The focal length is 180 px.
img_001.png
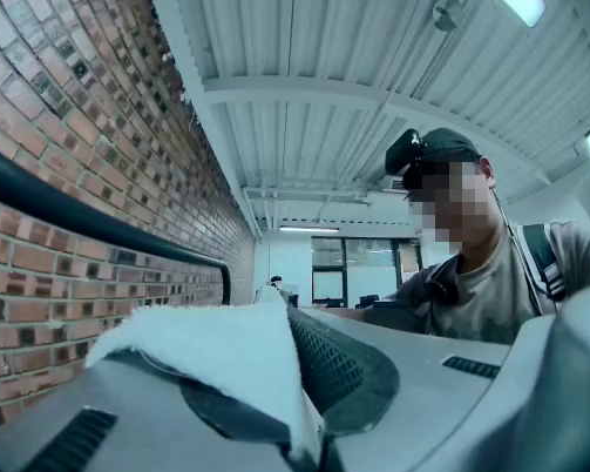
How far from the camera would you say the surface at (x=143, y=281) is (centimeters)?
roughly 58.1cm
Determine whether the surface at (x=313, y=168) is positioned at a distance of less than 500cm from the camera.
yes
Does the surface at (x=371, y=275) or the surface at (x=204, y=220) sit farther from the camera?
the surface at (x=371, y=275)
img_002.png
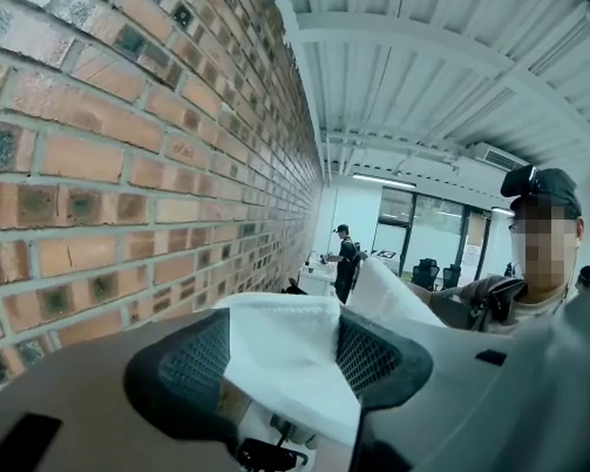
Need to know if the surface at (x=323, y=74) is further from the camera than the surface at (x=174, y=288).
yes
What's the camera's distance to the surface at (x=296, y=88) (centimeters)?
roughly 81.8cm
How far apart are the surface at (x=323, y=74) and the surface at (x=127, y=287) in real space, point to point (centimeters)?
roughly 193.9cm
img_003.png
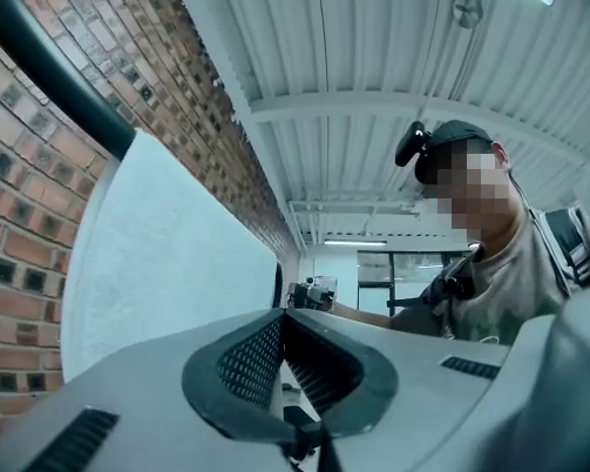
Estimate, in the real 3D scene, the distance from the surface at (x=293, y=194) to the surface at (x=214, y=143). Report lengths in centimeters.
roughly 198.6cm
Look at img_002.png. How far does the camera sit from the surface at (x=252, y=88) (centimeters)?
roughly 43.3cm
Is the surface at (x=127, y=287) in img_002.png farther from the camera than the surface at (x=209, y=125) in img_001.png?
no
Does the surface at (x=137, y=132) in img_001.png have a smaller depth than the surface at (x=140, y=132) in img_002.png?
no
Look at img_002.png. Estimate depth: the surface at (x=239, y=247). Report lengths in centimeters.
roughly 60.0cm
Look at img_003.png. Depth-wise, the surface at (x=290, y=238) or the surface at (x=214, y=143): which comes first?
the surface at (x=214, y=143)
